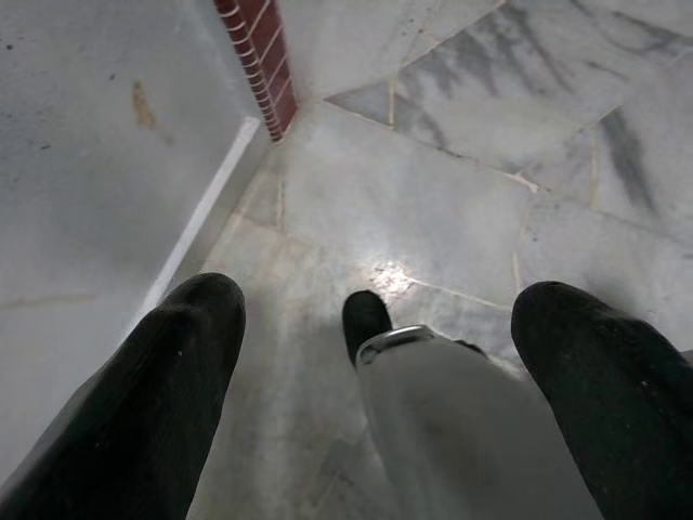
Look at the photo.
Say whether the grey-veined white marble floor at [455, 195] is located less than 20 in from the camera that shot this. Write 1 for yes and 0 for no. 0
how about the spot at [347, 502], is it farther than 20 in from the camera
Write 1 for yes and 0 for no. 1
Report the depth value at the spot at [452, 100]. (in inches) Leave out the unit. 26.7
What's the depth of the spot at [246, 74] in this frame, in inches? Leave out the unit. 18.0
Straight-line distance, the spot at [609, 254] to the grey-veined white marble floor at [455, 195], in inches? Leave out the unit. 9.8
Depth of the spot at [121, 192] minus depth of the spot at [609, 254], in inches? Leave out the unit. -11.3
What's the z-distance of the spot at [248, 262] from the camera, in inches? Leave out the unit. 25.5
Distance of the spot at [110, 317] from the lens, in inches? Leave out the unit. 18.5
